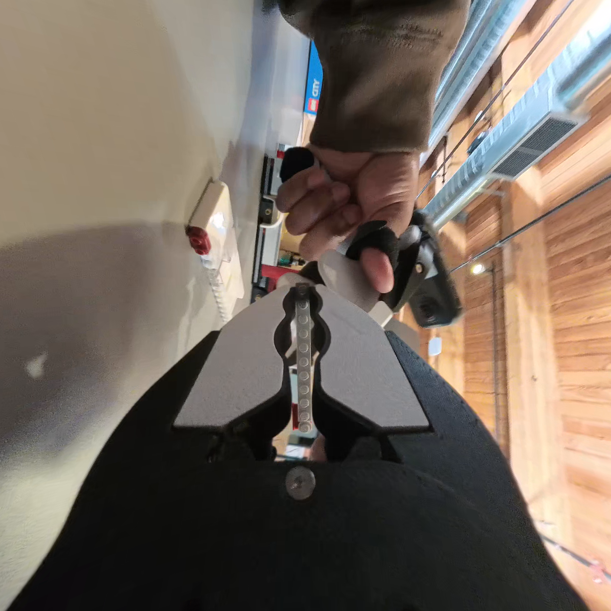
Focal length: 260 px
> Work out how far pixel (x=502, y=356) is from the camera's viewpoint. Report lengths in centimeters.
It's roughly 303.8 centimeters from the lens.
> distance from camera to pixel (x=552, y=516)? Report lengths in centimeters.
206.4 centimeters.
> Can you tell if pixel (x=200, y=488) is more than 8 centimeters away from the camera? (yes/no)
no
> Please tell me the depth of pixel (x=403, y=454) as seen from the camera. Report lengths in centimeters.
It's about 5.8 centimeters away.
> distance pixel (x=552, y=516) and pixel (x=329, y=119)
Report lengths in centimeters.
Looks like 328.3 centimeters.
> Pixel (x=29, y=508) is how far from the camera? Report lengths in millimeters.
It's roughly 62 millimeters from the lens.
